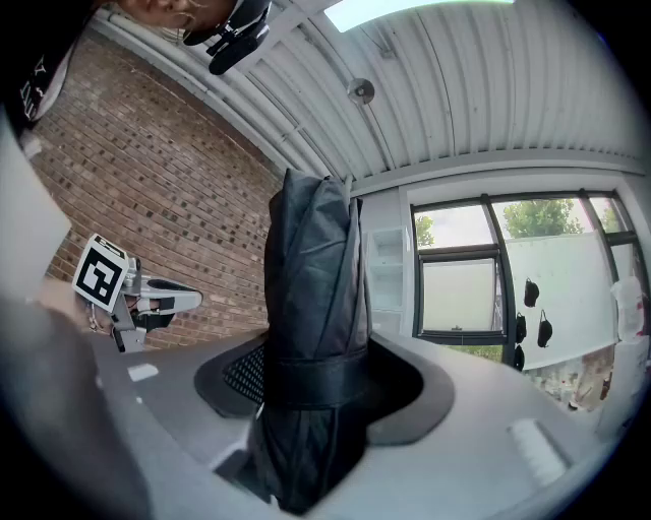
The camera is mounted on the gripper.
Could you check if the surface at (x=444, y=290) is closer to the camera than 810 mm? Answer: no
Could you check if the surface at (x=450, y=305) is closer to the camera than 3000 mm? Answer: yes
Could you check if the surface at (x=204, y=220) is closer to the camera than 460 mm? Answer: no
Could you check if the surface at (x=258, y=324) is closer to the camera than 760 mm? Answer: no
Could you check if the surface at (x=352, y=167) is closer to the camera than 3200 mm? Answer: yes
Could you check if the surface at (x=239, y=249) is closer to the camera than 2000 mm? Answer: yes
